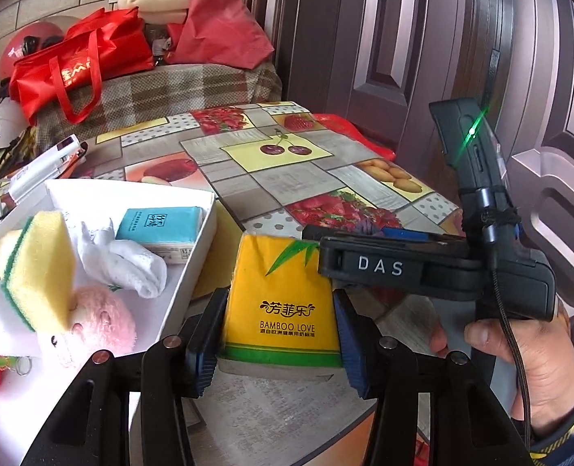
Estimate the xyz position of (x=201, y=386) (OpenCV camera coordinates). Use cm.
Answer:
(-2.7, 4.9, 6.5)

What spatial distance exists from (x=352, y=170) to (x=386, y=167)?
72mm

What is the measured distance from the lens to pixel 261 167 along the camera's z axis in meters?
0.337

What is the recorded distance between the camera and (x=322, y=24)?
1.985 ft

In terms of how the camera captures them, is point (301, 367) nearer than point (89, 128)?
Yes

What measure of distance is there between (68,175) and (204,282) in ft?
1.009

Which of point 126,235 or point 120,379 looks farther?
point 126,235

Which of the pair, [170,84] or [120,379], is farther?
[170,84]

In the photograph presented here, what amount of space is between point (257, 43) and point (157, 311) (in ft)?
2.243

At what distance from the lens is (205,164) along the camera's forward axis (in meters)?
0.330

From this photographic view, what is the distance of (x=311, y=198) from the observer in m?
0.293

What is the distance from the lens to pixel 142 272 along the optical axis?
13.9cm

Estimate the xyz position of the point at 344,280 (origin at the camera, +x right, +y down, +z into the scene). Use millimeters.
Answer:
(27, 22, 114)

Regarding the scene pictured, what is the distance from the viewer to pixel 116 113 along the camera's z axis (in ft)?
1.555

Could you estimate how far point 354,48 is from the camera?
2.072 feet

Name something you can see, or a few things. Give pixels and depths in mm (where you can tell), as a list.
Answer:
- brown panelled door (383, 51): 565 mm
- white sock (127, 262): 138 mm
- yellow-and-green sponge (38, 262)
- yellow tissue pack (282, 299): 104 mm
- pink plush toy (99, 323): 99 mm
- white box (196, 254): 166 mm

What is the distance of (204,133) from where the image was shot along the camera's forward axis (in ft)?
1.372
